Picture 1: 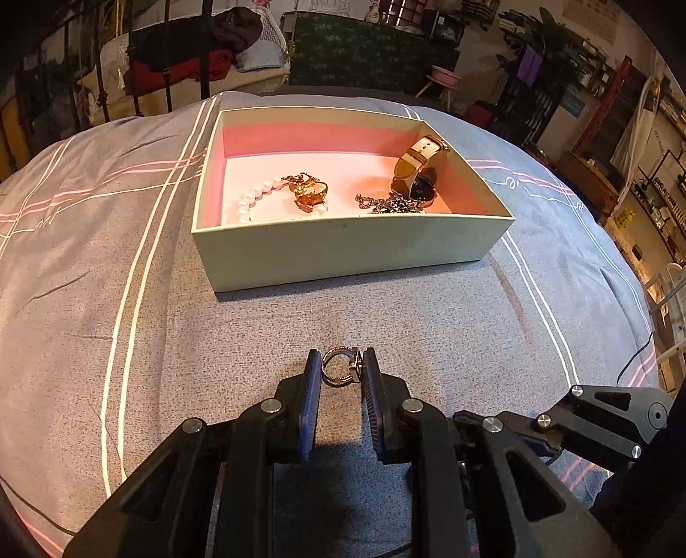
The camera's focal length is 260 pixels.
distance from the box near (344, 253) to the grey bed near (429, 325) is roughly 2.6 inches
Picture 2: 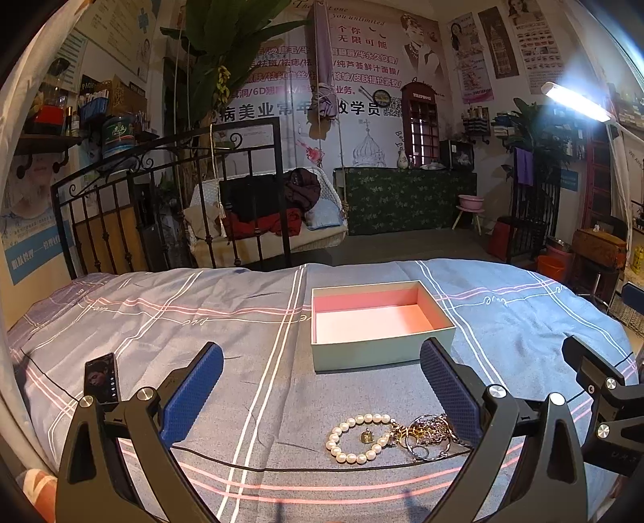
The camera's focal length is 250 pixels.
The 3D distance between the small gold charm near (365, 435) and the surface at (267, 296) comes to 15.1 inches.
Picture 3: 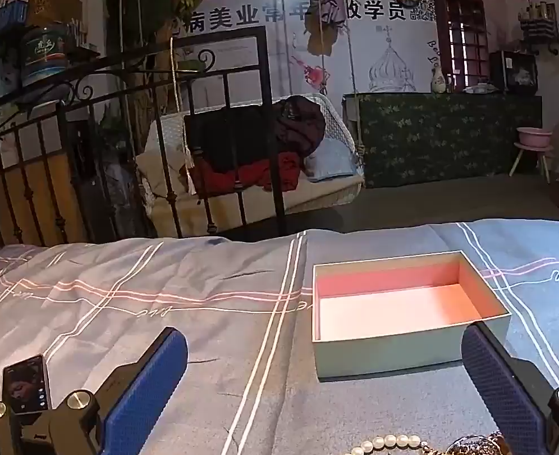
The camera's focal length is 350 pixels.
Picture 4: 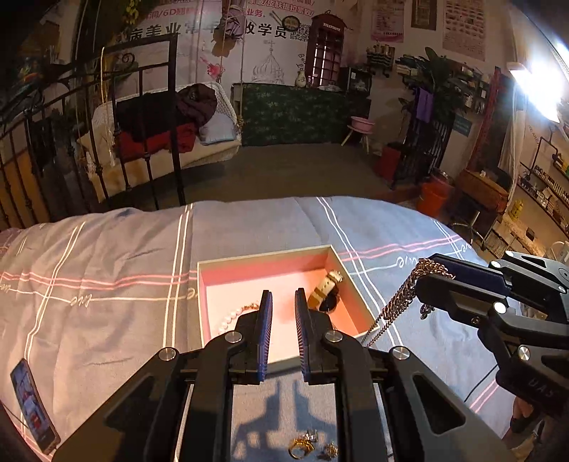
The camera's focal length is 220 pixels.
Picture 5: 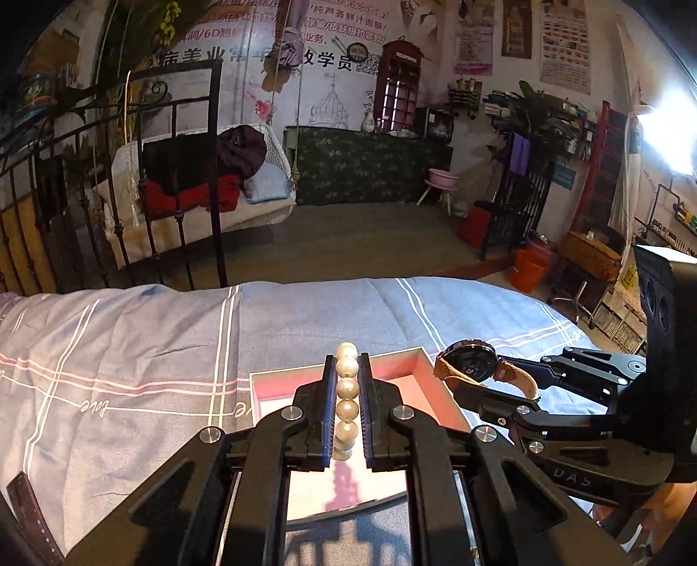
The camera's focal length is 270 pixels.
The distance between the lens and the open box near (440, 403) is 10.6 inches.
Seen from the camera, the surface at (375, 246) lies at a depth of 71.6 inches.
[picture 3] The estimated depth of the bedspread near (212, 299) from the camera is 20.0 inches.
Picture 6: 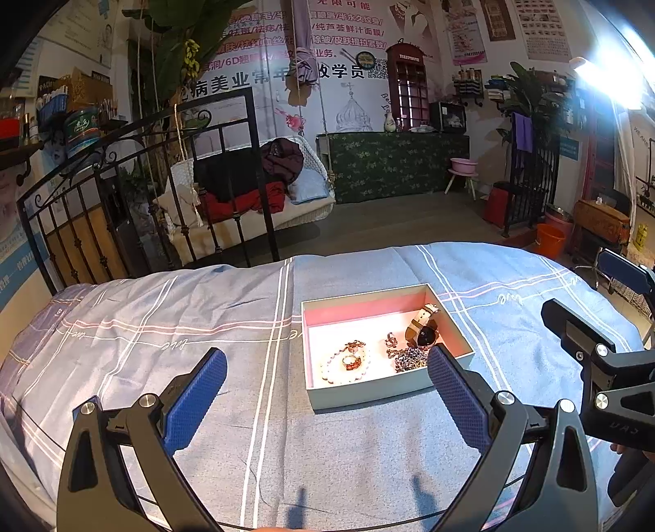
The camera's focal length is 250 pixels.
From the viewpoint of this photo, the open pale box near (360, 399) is 10.3 inches away.
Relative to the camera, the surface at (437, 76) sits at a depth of 92.3 inches.
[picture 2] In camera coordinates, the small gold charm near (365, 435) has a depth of 8.3 inches.
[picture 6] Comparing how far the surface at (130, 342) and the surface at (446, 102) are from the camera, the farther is the surface at (446, 102).
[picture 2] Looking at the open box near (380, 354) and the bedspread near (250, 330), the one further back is the bedspread.
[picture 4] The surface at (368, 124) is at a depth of 94.0 inches.
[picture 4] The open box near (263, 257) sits 11.9 inches from the camera.
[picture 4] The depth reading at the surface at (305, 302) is 4.2 inches.
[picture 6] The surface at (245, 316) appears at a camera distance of 17.2 inches.
